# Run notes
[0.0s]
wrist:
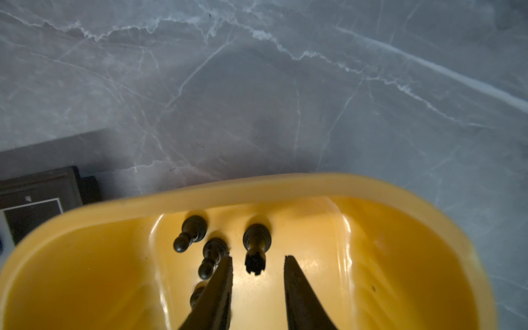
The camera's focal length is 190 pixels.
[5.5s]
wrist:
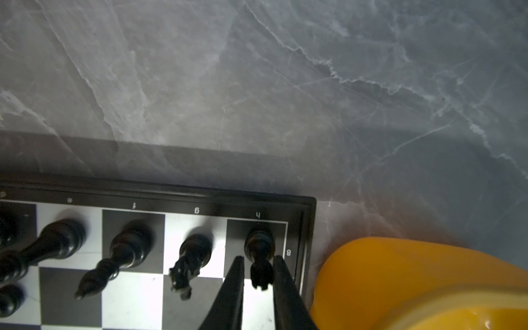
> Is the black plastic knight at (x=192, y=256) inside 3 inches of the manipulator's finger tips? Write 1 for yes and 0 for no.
1
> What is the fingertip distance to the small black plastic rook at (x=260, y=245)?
0.4 inches.
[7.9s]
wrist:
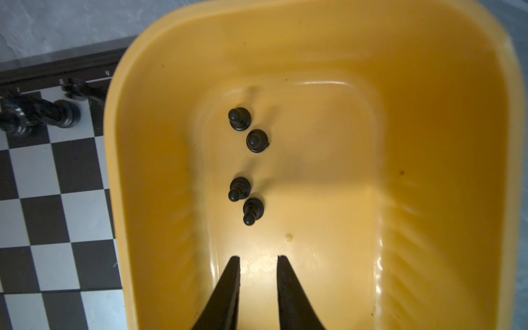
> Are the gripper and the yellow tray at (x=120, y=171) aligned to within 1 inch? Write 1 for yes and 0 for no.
0
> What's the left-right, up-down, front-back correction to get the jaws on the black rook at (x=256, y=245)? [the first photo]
Right: 0.0 inches, up: 0.1 inches, forward: 0.4 inches.
